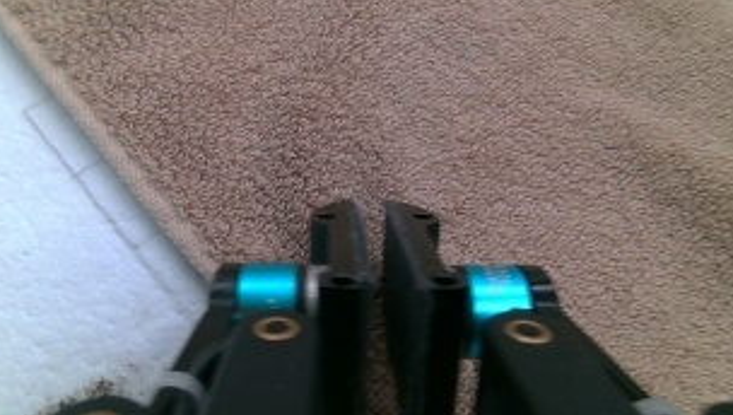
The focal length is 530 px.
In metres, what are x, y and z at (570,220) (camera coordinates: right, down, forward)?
(0.043, 0.003, 0.115)

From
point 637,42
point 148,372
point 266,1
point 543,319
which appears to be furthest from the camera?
point 637,42

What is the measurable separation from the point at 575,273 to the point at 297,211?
5.5 cm

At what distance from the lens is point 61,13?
0.134 metres

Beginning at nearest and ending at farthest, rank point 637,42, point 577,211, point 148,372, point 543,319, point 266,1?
point 543,319 < point 148,372 < point 577,211 < point 266,1 < point 637,42

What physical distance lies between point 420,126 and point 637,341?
0.204 feet

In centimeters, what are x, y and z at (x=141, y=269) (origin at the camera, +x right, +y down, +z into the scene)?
(-4.8, 1.3, 10.6)

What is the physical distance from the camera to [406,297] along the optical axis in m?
0.083

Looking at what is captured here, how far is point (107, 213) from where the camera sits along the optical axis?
111 millimetres

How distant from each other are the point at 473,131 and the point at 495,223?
0.089ft

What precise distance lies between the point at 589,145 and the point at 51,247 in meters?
0.125

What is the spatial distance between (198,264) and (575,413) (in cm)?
7.4

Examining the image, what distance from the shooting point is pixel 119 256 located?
107 mm

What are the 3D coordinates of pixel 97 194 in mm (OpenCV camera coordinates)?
(-61, -3, 113)

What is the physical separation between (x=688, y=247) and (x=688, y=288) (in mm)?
12

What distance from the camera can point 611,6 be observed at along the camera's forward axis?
174 millimetres

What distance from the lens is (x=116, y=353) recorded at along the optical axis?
97mm

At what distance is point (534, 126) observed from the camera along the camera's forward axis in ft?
0.435

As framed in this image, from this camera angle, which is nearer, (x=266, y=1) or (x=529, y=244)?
(x=529, y=244)

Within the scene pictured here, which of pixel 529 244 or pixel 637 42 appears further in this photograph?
pixel 637 42

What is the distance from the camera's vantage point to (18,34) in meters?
0.129

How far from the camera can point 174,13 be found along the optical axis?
13.3 centimetres

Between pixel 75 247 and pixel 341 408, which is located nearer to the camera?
pixel 341 408
